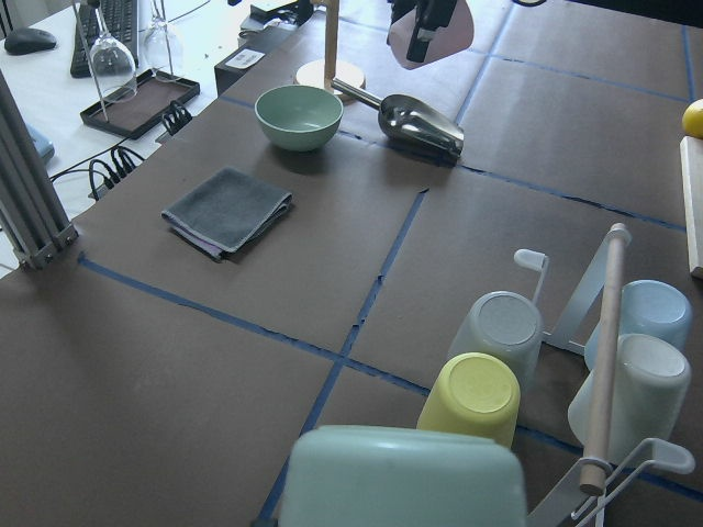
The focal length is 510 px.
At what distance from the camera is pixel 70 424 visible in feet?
1.623

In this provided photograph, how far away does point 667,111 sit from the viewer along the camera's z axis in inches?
39.51

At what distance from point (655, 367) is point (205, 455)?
398 millimetres

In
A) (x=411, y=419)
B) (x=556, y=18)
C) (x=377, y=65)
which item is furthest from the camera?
(x=556, y=18)

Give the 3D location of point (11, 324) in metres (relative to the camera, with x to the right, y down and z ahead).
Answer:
(-0.382, 0.065, 0.571)

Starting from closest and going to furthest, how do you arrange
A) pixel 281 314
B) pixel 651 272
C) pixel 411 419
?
pixel 411 419 < pixel 281 314 < pixel 651 272

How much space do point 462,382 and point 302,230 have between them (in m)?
0.377

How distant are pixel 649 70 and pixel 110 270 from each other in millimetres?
1172

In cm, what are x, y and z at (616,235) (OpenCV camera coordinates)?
(23.3, -2.7, 45.0)

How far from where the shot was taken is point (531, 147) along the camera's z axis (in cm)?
88.9

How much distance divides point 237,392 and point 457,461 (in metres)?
0.422

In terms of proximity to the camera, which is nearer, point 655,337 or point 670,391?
point 670,391

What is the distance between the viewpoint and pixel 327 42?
2.821ft

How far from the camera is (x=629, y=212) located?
2.534 feet

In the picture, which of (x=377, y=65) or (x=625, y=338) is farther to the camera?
(x=377, y=65)

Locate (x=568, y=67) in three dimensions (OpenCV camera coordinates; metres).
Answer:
(0.476, -0.439, 1.124)

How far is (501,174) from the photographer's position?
828 mm

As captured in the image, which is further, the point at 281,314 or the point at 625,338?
the point at 281,314

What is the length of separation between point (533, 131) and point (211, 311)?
66.3cm

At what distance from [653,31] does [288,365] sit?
133.5cm

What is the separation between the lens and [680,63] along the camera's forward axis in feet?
3.847

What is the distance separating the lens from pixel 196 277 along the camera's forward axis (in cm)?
63.5

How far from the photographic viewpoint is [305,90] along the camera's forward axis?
0.856 m
